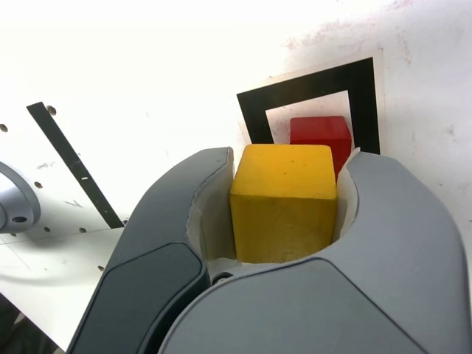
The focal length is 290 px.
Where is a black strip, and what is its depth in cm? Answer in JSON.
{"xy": [74, 164], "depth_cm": 28.8}
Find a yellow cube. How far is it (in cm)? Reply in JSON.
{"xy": [284, 203], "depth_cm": 10.6}
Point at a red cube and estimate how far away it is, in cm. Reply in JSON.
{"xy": [318, 134], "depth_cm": 19.4}
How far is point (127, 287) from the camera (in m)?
0.068
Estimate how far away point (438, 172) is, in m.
0.227
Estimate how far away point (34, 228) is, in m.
0.354
